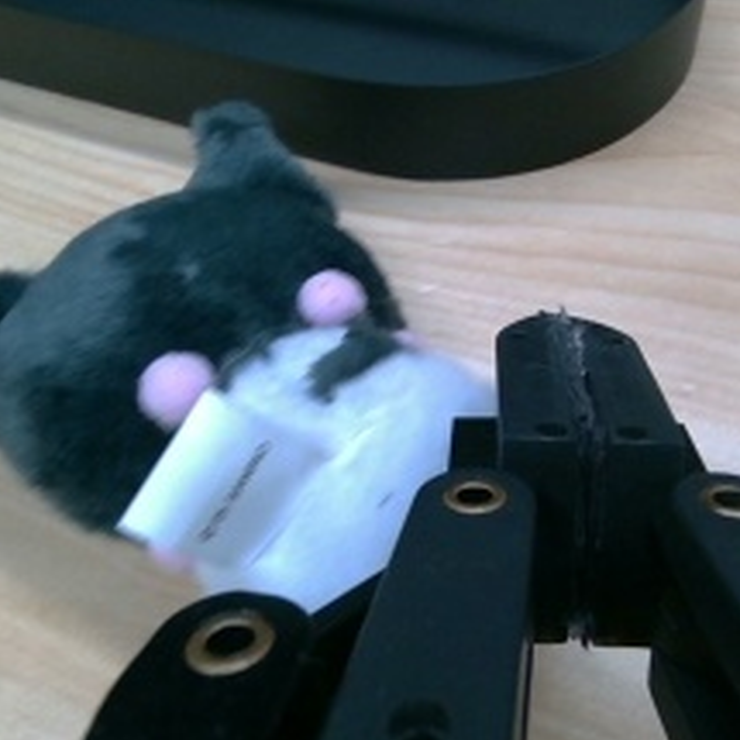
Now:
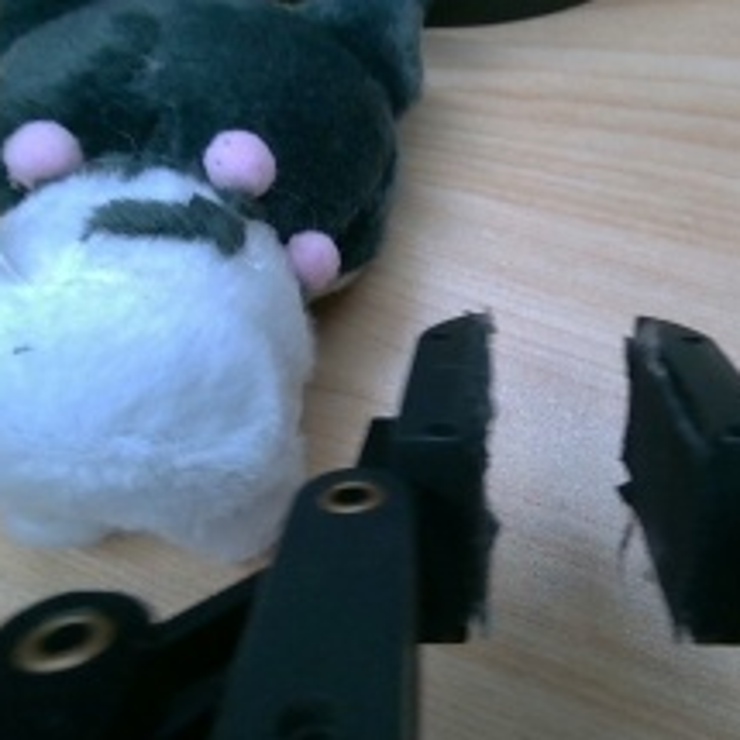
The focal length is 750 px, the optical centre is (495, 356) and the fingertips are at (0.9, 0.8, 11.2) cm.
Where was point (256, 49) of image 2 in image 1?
[248, 217]
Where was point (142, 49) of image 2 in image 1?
[168, 264]
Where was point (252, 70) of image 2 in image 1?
[266, 233]
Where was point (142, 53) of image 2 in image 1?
[171, 266]
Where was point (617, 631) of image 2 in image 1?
out of view
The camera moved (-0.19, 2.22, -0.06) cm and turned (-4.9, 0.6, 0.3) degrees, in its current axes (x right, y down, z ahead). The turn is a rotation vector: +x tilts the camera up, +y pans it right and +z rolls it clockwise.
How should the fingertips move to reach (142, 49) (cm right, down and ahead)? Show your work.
In image 1: (168, 264)
Lens distortion: small
Corrected for the turn = (168, 264) rotated by (4.9, -0.6, -0.3) degrees = (153, 199)
Parallax in y = 199 - 49 = 150 px
Pixels from centre = 199 - 356 = -157 px
Depth = (focal length * move down - pixels from centre * move ahead) / parallax = (750 * 2.22 - (-157) * (-0.06)) / 150 = (1665 - 9.42) / 150 = 1655.58 / 150 = 11.0 cm
Right of the camera = (x - centre x) * depth / focal length = (142 - 495) * 11.0 / 750 = -5.2 cm
Down from the camera = (y - centre y) * depth / focal length = (49 - 356) * 11.0 / 750 = -4.5 cm
From the fingertips = (right, down, depth) - fingertips = (-5.2, -4.5, 11.0) - (0.9, 0.8, 11.2) = (-6.1, -5.3, -0.2) cm
Between the fingers? no
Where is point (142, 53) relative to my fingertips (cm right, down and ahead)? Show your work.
In image 1: (171, 266)
Lens distortion: small
Corrected for the turn = (171, 266) rotated by (4.9, -0.6, -0.3) degrees = (156, 201)
Parallax in y = 201 - 53 = 148 px
Pixels from centre = 201 - 356 = -155 px
Depth = (focal length * move down - pixels from centre * move ahead) / parallax = (750 * 2.22 - (-155) * (-0.06)) / 148 = (1665 - 9.3) / 148 = 1655.7 / 148 = 11.2 cm
Right of the camera = (x - centre x) * depth / focal length = (142 - 495) * 11.2 / 750 = -5.3 cm
Down from the camera = (y - centre y) * depth / focal length = (53 - 356) * 11.2 / 750 = -4.5 cm
From the fingertips = (right, down, depth) - fingertips = (-5.3, -4.5, 11.2) - (0.9, 0.8, 11.2) = (-6.2, -5.3, 0.0) cm
Between the fingers? no
